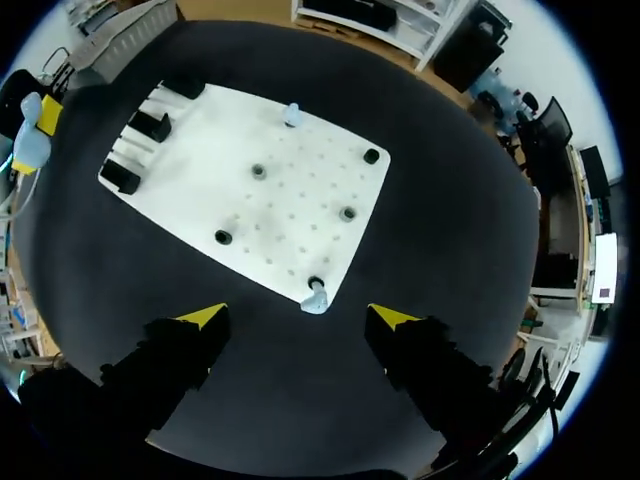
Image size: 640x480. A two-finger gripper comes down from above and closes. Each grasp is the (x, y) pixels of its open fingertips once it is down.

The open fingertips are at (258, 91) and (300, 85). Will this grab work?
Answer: No

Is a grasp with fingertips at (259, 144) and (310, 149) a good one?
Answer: No

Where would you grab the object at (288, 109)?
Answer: [[271, 124], [311, 126]]

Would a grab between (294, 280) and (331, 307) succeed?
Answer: Yes

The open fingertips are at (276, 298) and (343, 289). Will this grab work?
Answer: Yes

